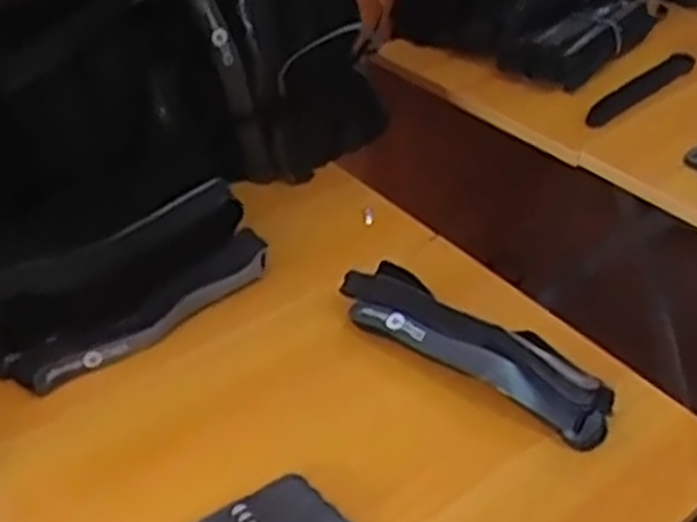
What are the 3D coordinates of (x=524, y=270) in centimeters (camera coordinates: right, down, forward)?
(27.7, 1.5, 135.9)

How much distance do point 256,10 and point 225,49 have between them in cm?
3.9

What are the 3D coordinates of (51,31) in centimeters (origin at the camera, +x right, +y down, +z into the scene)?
(-19.0, -14.7, 56.0)

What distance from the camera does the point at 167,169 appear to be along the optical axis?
676 millimetres

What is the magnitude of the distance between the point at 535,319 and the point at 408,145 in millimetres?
620

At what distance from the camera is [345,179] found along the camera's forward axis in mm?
784

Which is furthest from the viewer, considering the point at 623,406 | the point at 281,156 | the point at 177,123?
the point at 281,156

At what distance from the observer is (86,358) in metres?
0.586

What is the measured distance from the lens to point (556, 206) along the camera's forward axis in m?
1.172

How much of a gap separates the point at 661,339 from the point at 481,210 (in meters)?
0.338

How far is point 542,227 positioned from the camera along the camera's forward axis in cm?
123.2

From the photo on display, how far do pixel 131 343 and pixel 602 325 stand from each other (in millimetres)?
938

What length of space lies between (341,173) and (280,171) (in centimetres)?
5.6

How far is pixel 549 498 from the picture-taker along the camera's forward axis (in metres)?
0.533

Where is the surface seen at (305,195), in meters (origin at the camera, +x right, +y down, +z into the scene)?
(-0.038, -0.058, 0.762)

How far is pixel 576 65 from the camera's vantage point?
904 mm

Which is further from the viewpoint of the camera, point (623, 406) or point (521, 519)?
point (623, 406)

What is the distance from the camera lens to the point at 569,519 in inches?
20.49

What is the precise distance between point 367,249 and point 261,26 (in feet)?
0.637

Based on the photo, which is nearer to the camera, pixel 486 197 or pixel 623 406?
pixel 623 406

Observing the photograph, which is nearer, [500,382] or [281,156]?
[500,382]

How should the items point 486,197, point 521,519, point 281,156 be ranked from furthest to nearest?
point 486,197 > point 281,156 > point 521,519

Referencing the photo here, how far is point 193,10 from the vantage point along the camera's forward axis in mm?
636
